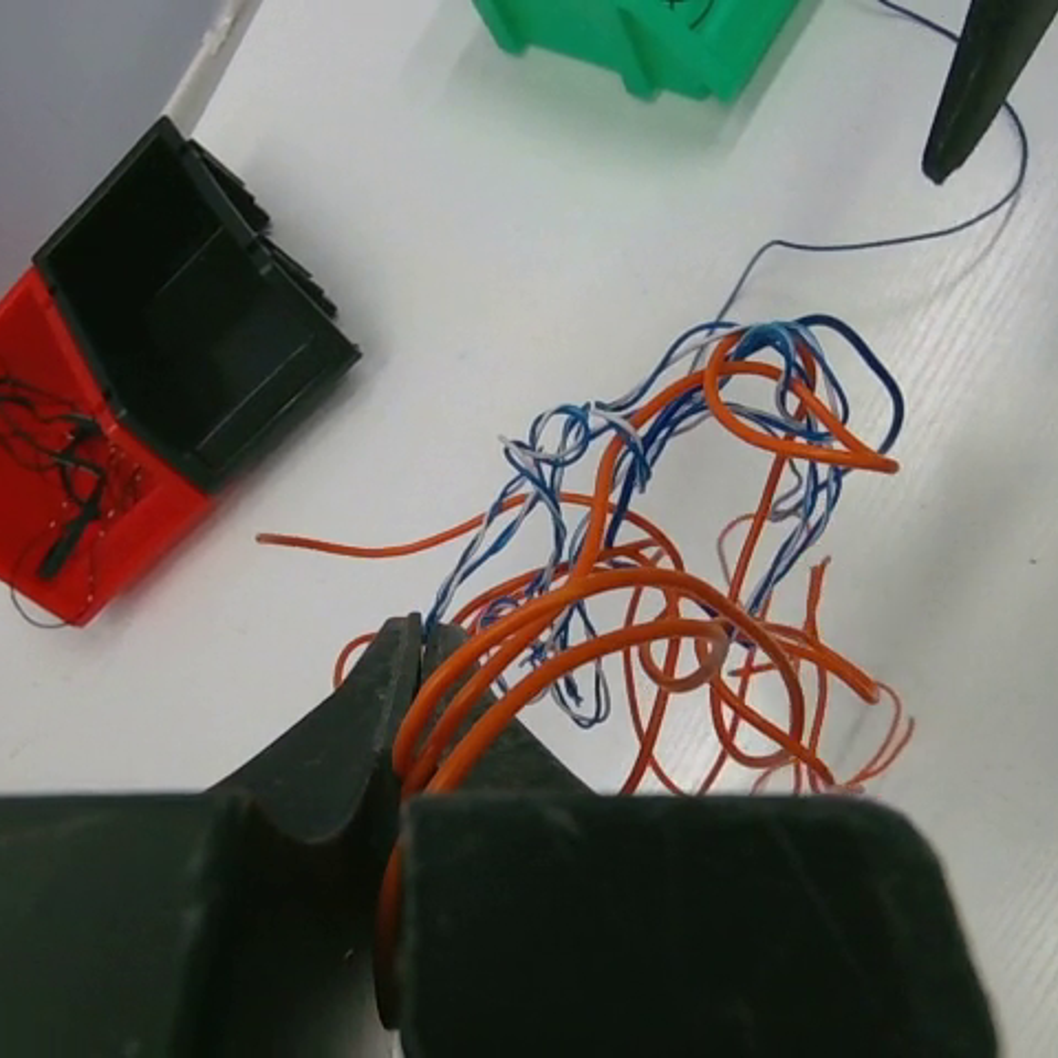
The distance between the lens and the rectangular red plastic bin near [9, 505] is 515 mm.
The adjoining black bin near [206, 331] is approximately 123 mm in width.
